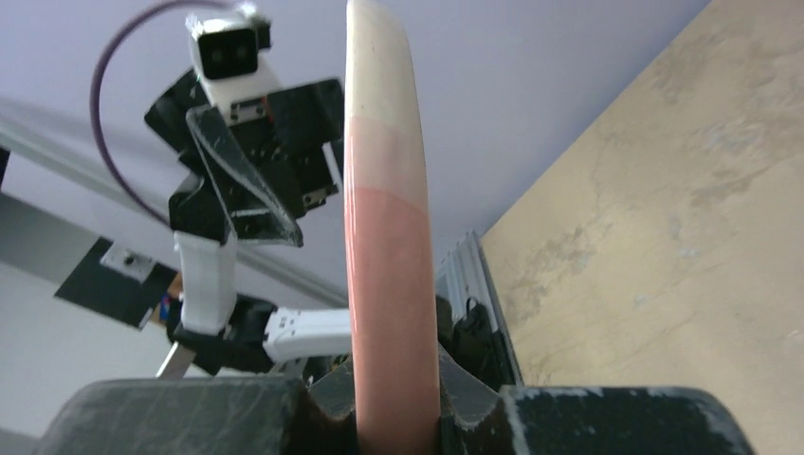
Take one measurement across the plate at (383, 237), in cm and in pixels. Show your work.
Actual span ≈ 1.4 cm
Opposite edges: (345, 230), (429, 225)
Apparent span = √((429 − 345)² + (230 − 225)²) = 84 px
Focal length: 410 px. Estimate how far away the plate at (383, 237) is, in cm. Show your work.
Distance = focal length × actual span ÷ apparent span = 410 × 1.4 ÷ 84 = 6.8 cm
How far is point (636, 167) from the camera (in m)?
0.554
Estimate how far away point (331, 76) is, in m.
0.666
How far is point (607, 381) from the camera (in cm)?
43.7
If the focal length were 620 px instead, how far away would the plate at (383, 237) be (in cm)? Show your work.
Distance = focal length × actual span ÷ apparent span = 620 × 1.4 ÷ 84 = 10.3 cm
